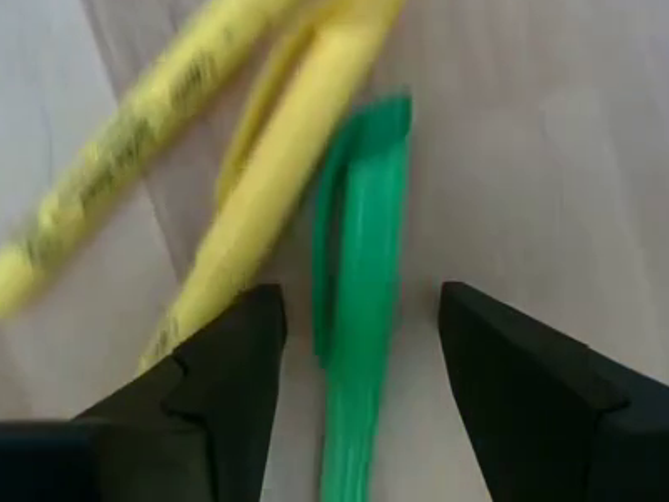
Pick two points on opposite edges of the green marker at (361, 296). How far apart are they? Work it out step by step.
Actual size: about 1.6 cm
Edges: (312, 293), (397, 299)
Size in pixels = sqrt((397 - 312)^2 + (299 - 293)^2) = 85 px
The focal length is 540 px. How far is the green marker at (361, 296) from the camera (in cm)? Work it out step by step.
Distance from the camera = focal length * actual size / size in pixels = 540 * 1.6 / 85 = 10.2 cm
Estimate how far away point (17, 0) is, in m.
0.10
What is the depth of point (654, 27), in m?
0.11
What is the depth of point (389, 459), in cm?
11.0
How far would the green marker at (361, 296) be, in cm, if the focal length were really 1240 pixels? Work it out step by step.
Distance from the camera = focal length * actual size / size in pixels = 1240 * 1.6 / 85 = 23.3 cm
